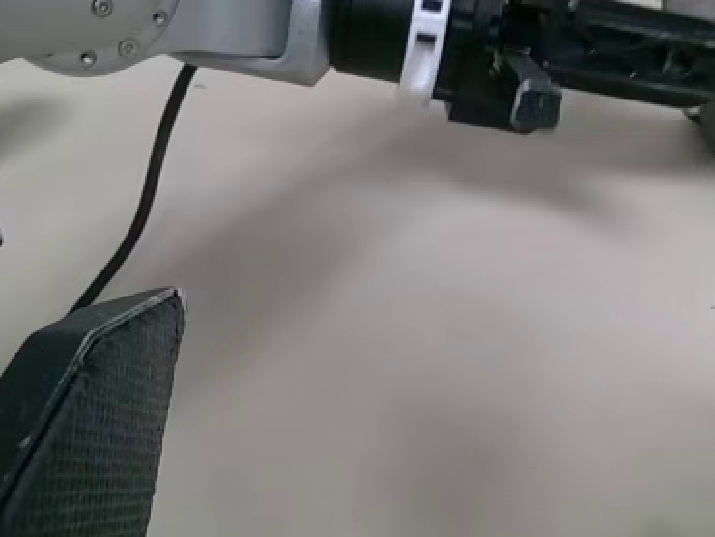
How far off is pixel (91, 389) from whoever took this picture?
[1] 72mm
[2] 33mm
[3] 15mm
1
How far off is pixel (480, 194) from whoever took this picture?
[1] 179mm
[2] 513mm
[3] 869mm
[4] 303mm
4
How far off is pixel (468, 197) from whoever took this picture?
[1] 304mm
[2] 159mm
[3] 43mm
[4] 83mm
1
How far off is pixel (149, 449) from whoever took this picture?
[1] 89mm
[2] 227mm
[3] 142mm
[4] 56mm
1
